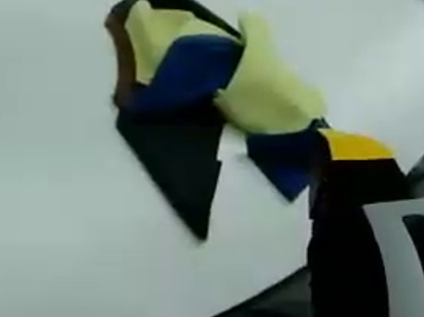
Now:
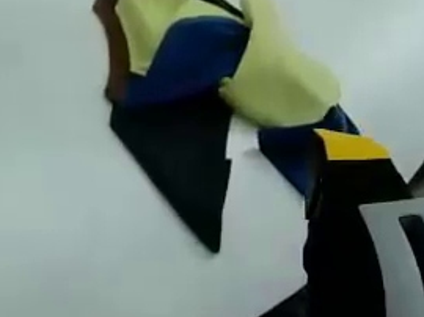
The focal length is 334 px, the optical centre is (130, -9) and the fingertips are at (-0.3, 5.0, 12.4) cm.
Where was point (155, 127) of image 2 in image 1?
[156, 131]
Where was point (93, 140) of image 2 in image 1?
[99, 140]
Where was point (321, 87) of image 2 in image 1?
[307, 101]
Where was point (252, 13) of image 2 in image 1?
[247, 33]
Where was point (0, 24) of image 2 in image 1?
[17, 35]
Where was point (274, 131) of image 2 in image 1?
[261, 137]
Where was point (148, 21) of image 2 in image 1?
[153, 37]
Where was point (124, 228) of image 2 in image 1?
[123, 217]
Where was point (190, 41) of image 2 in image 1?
[190, 56]
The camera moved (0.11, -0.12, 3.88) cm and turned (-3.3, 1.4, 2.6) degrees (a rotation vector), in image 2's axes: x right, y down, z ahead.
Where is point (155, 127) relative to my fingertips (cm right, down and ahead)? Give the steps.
Match in image 1: (156, 131)
Lens distortion: large, but it has little effect on this depth
Corrected for the turn = (156, 131) rotated by (3.3, -1.4, -2.6) degrees = (153, 108)
Disparity in y = 108 - 127 = -19 px
Pixels from centre = 108 - (-9) = 117 px
Depth = (focal length × move down - pixels from centre × move ahead) / disparity = (334 × (-0.12) - 117 × 3.88) / (-19) = (-40.08 - 453.96) / (-19) = -494.04 / (-19) = 26.0 cm
Right of the camera ≈ 2.1 cm
Down from the camera ≈ 11.3 cm
Offset = (right, down, depth) - fingertips = (2.1, 11.3, 26.0) - (-0.3, 5.0, 12.4) = (2.4, 6.3, 13.6) cm
Would closing now pinch that exact spot? no
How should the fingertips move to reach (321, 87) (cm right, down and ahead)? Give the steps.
Match in image 1: (307, 101)
Lens distortion: large, but it has little effect on this depth
Corrected for the turn = (307, 101) rotated by (3.3, -1.4, -2.6) degrees = (298, 71)
Disparity in x = 298 - 321 = -23 px
Pixels from centre = 298 - 130 = 168 px
Depth = (focal length × move right - pixels from centre × move ahead) / disparity = (334 × 0.11 - 168 × 3.88) / (-23) = (36.74 - 651.84) / (-23) = -615.1 / (-23) = 26.7 cm
Right of the camera ≈ 17.9 cm
Down from the camera ≈ 9.0 cm
Offset = (right, down, depth) - fingertips = (17.9, 9.0, 26.7) - (-0.3, 5.0, 12.4) = (18.2, 4.0, 14.3) cm
Would closing now pinch that exact spot? no
